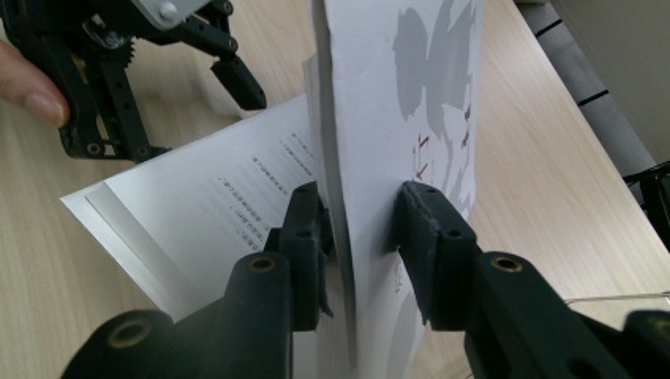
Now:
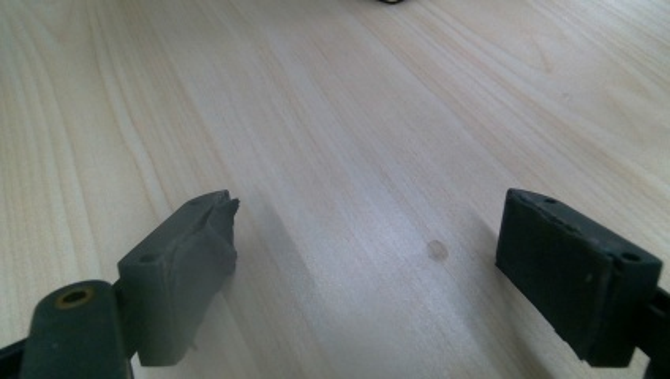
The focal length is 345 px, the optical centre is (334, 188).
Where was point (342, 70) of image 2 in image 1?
hidden
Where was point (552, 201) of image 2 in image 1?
on the gripper
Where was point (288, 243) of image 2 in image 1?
out of view
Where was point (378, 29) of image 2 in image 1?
hidden
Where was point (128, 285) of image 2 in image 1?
on the gripper
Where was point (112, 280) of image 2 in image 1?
on the gripper
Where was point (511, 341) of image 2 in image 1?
out of view
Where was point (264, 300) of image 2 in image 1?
out of view
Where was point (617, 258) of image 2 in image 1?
on the gripper
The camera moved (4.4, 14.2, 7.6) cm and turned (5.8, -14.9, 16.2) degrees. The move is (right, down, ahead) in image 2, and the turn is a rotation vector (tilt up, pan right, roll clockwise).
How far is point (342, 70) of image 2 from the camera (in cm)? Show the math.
In image 1: hidden, so can't triangulate
Depth ≈ 14.1 cm
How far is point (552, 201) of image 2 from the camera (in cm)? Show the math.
In image 1: it moves with the camera, so can't triangulate
Depth ≈ 7.9 cm
